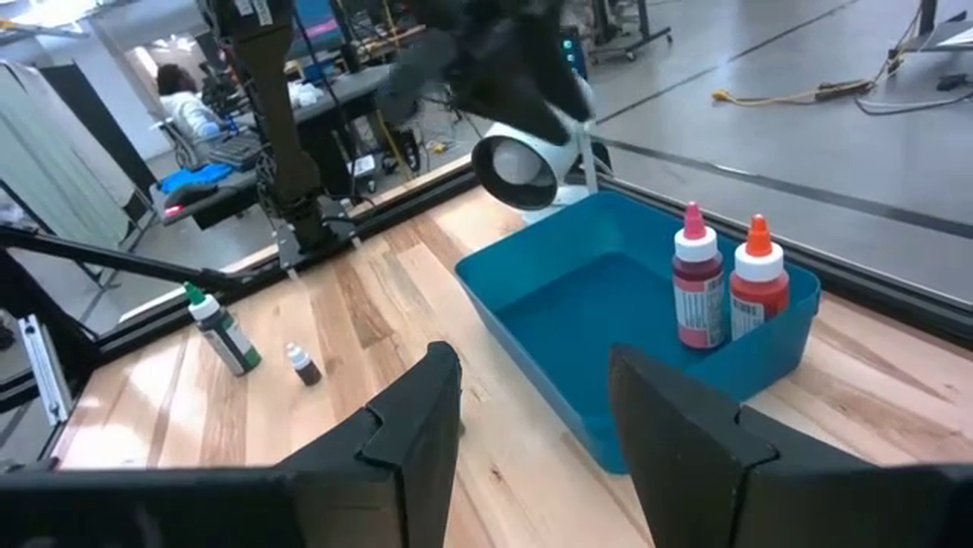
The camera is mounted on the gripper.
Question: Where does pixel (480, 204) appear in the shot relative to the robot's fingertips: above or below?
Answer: Above.

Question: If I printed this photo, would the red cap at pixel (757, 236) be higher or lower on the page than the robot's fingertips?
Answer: Higher.

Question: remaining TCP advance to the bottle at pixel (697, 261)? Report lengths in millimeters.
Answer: 234

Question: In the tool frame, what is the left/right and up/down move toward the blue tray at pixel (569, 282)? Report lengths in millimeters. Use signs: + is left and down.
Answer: (-74, 134)

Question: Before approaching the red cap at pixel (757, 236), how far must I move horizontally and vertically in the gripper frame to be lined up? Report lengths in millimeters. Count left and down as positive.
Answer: (-158, 29)

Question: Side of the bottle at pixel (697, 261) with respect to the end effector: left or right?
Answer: right

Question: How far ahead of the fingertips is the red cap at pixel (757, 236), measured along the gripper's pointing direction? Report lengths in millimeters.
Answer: 203

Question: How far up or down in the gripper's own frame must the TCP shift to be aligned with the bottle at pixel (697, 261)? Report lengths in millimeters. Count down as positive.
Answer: 56

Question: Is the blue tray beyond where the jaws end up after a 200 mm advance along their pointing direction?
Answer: Yes.

